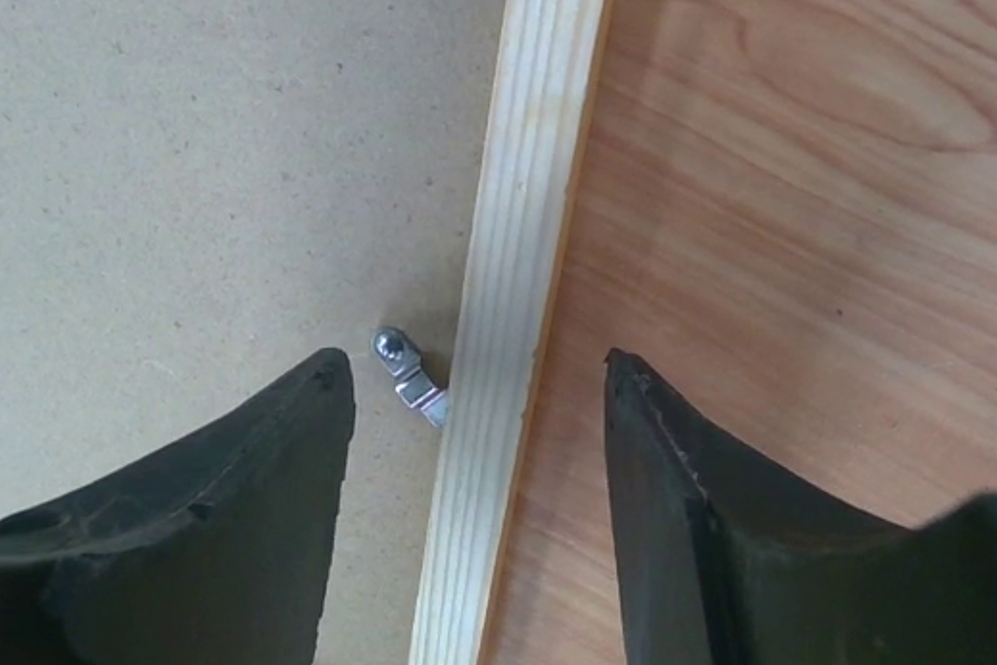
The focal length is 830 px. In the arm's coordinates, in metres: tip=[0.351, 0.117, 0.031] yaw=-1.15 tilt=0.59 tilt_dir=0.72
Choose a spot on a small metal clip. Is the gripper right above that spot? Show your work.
Small metal clip: pixel (398, 352)
Going straight down, the gripper lands at: (479, 351)
Error right in the image ≈ -0.017 m
Error up in the image ≈ -0.003 m
Image right, in the arm's axes = (cos(yaw), sin(yaw)) = (cos(-1.15), sin(-1.15)) = (0.408, -0.913)
Image up, in the arm's axes = (-sin(yaw), cos(yaw)) = (0.913, 0.408)
Move = error right * image right + error up * image up = -0.017 * (0.408, -0.913) + (-0.003) * (0.913, 0.408) = (-0.010, 0.014) m
Target = tip + move = (0.351, 0.117) + (-0.010, 0.014) = (0.341, 0.131) m
Distance to move = sqrt((-0.010)^2 + 0.014^2) = 0.017 m
Lined up (within 0.02 m)? 0.017 < 0.02, so yes
